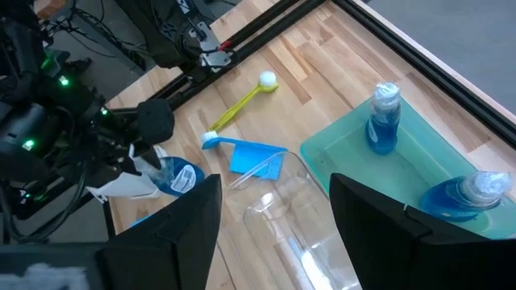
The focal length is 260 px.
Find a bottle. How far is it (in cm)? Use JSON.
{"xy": [382, 123], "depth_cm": 36.7}
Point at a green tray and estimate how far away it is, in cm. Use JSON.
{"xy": [423, 162], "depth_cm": 43.3}
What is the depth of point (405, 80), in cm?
49.3
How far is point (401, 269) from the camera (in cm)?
6.4
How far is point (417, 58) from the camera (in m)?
0.485
